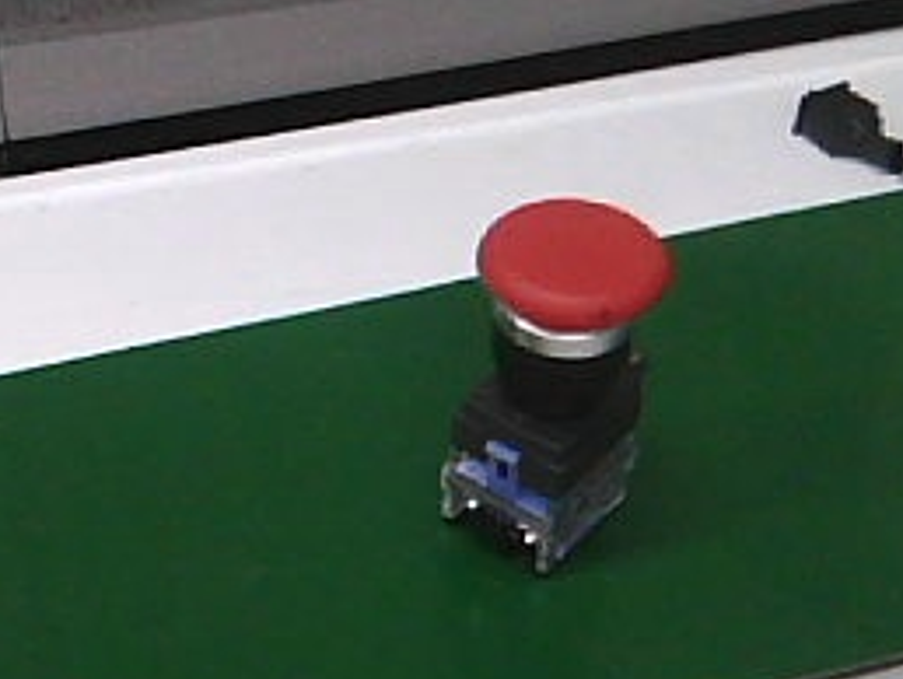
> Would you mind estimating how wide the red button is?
A gripper closing on the red button needs an opening of about 4 cm.
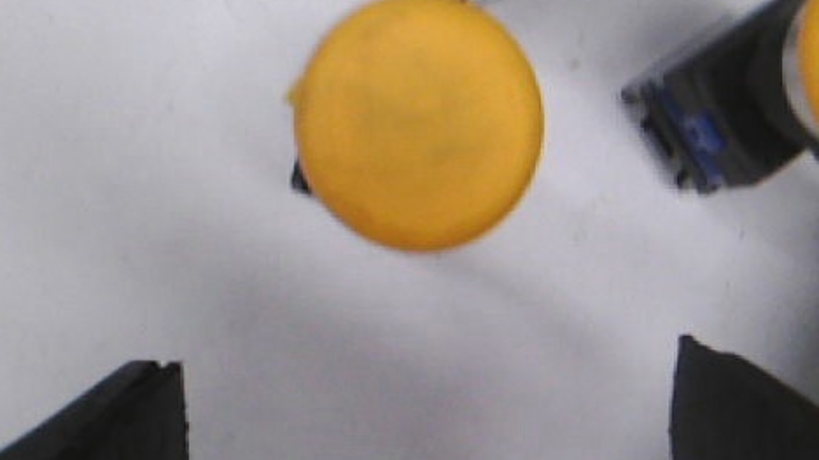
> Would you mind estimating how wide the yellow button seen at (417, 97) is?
A gripper closing on the yellow button seen at (417, 97) needs an opening of about 4 cm.
